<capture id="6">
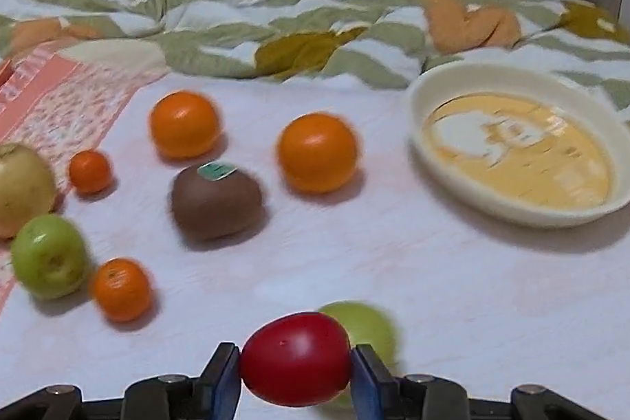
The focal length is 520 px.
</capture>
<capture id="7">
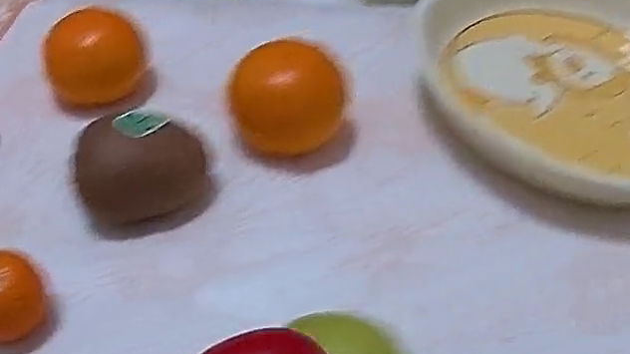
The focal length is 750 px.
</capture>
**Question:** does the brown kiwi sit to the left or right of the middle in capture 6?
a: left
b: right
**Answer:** a

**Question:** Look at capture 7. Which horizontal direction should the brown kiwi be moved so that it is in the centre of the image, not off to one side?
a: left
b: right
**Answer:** b

